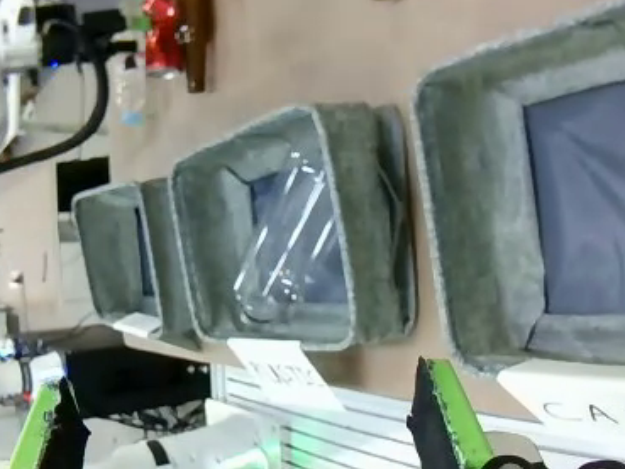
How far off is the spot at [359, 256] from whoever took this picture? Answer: 52.5 cm.
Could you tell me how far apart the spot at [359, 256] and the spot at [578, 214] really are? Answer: 18.6 cm.
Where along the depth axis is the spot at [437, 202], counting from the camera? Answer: 44.3 cm.
